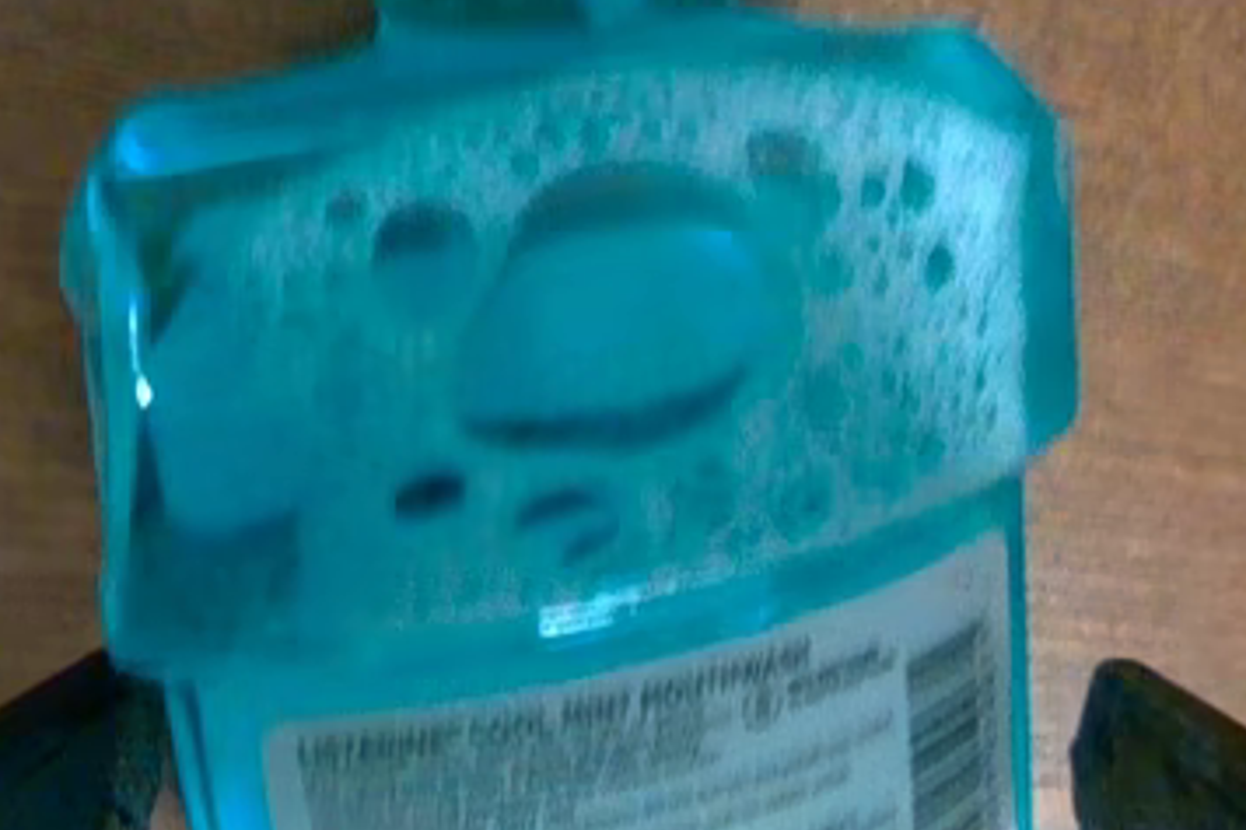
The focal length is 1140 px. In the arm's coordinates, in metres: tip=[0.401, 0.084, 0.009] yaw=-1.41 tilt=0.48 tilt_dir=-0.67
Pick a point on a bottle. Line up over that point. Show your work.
Bottle: pixel (568, 288)
Going straight down, the gripper lands at: (607, 713)
Offset right in the image ≈ -0.012 m
Offset up in the image ≈ 0.038 m
Image right, in the arm's axes = (cos(yaw), sin(yaw)) = (cos(-1.41), sin(-1.41)) = (0.160, -0.987)
Image up, in the arm's axes = (-sin(yaw), cos(yaw)) = (0.987, 0.160)
Move = offset right · image right + offset up · image up = -0.012 · (0.160, -0.987) + 0.038 · (0.987, 0.160) = (0.036, 0.018) m
New position = tip + move = (0.401, 0.084) + (0.036, 0.018) = (0.437, 0.102) m
Length of the move = √(0.036² + 0.018²) = 0.040 m
Lined up already (within 0.02 m)? 0.040 ≥ 0.02, so no
